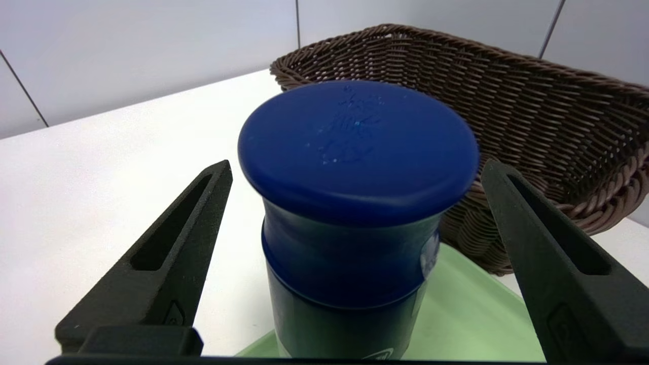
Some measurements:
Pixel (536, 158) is 3.1 cm above the table.
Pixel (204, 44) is 5.6 cm above the table.
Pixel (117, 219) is 0.0 cm above the table.
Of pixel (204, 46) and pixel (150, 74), pixel (150, 74) is lower.
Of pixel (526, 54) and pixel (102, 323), pixel (526, 54) is lower.
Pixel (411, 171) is 18.1 cm above the table.
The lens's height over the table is 21.6 cm.
